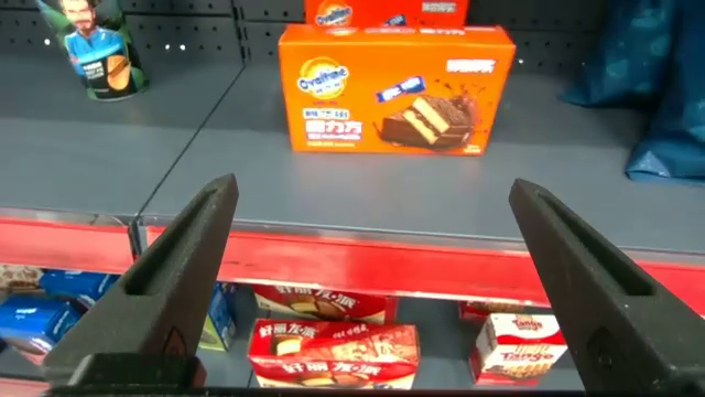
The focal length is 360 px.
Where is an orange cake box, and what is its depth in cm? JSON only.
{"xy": [393, 89], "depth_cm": 30.0}
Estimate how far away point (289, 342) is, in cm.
53.2
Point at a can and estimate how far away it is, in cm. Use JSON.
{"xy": [99, 50], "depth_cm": 36.6}
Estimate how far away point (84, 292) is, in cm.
56.8
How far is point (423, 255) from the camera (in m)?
0.263
